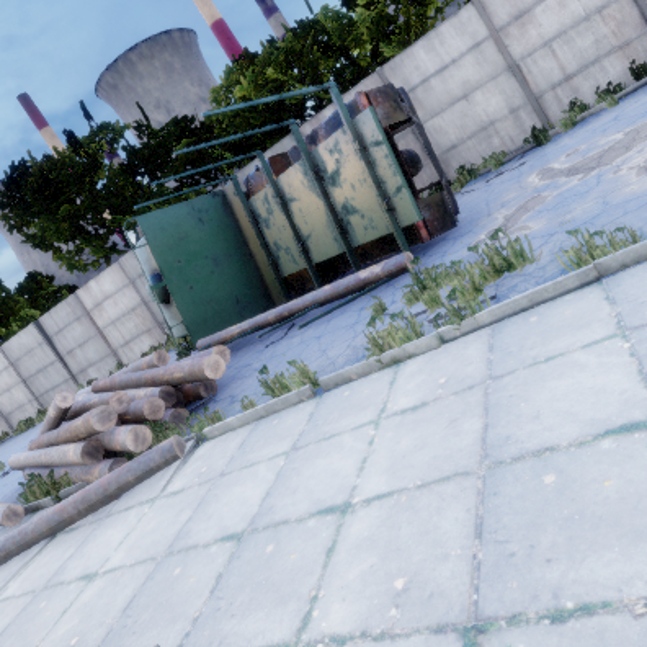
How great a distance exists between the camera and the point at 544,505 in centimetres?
282

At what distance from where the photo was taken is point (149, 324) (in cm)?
1968

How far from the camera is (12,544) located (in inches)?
278

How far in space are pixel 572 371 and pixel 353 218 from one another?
6366 mm

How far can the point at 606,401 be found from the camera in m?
3.21

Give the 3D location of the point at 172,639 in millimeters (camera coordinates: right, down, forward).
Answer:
(-998, 2028, 3650)

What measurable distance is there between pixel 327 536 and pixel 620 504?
1798 mm

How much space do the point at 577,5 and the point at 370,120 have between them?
7.20 m

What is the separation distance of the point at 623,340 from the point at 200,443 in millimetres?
5111

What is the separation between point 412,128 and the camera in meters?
13.6

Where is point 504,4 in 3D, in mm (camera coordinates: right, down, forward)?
(4282, -7618, 11783)

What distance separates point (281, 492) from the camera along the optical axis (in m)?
4.54

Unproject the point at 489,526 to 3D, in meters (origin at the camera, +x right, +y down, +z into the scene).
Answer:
(0.85, 1.03, 2.91)

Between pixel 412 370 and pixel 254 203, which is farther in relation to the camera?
pixel 254 203

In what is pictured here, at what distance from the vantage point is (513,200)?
8.83m

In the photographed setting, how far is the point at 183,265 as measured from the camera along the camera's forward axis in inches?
475

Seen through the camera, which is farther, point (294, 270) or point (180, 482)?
point (294, 270)

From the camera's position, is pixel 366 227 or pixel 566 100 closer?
pixel 366 227

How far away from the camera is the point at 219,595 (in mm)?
3772

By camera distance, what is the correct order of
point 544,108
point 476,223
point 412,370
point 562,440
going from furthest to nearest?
point 544,108, point 476,223, point 412,370, point 562,440

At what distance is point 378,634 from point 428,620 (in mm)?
273

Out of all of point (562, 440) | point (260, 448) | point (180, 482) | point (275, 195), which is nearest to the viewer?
point (562, 440)

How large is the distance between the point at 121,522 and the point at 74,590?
37.5 inches
